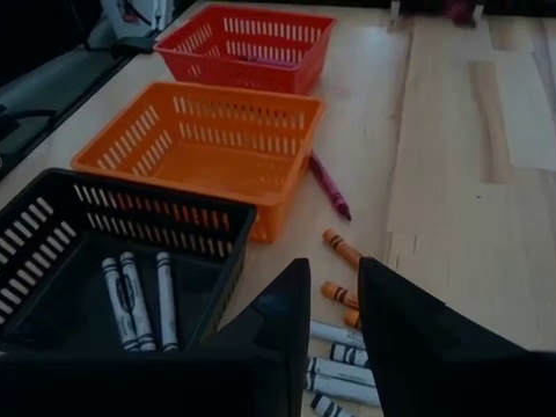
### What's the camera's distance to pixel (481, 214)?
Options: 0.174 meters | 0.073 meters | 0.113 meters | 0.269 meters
0.269 meters

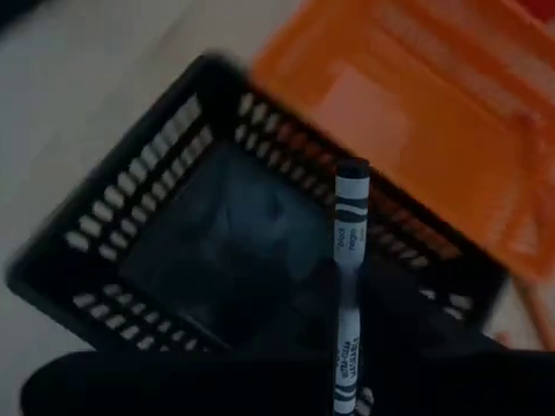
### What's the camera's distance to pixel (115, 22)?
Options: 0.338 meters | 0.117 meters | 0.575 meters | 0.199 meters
0.199 meters

